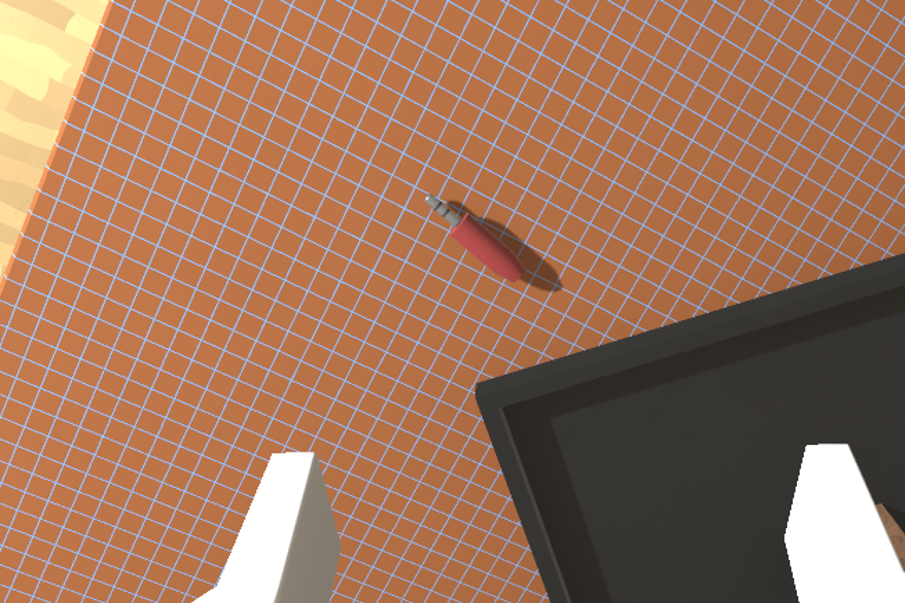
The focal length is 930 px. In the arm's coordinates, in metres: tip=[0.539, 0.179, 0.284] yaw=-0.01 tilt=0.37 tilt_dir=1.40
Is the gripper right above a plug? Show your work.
Plug: at (480, 243)
Going straight down, the gripper lands at: (527, 219)
Gap right in the image: about -0.017 m
Gap up in the image: about -0.006 m
Image right, in the arm's axes = (cos(yaw), sin(yaw)) = (cos(-0.01), sin(-0.01)) = (1.000, -0.010)
Image up, in the arm's axes = (-sin(yaw), cos(yaw)) = (0.010, 1.000)
Move = gap right * image right + gap up * image up = -0.017 * (1.000, -0.010) + (-0.006) * (0.010, 1.000) = (-0.017, -0.006) m
New position = tip + move = (0.539, 0.179) + (-0.017, -0.006) = (0.522, 0.173) m
Length of the move = sqrt((-0.017)^2 + (-0.006)^2) = 0.018 m
Lined up (within 0.02 m)? 0.018 < 0.02, so yes
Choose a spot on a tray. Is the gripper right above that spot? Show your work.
Tray: at (729, 416)
Going straight down, the gripper lands at: (527, 219)
Gap right in the image: about 0.075 m
Gap up in the image: about -0.078 m
Image right, in the arm's axes = (cos(yaw), sin(yaw)) = (cos(-0.01), sin(-0.01)) = (1.000, -0.010)
Image up, in the arm's axes = (-sin(yaw), cos(yaw)) = (0.010, 1.000)
Move = gap right * image right + gap up * image up = 0.075 * (1.000, -0.010) + (-0.078) * (0.010, 1.000) = (0.074, -0.079) m
New position = tip + move = (0.539, 0.179) + (0.074, -0.079) = (0.613, 0.100) m
Length of the move = sqrt(0.074^2 + (-0.079)^2) = 0.108 m
Lined up (within 0.02 m)? 0.108 >= 0.02, so no
